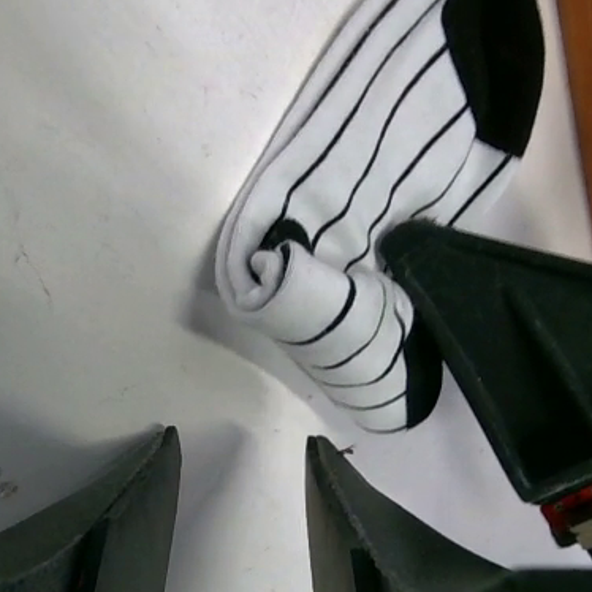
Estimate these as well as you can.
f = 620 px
**Question:** Estimate the distance between the fingertips and the sock at pixel (407, 127). Give it in mm. Roughly is fine. Tell me briefly.
**Answer:** It's 100 millimetres.

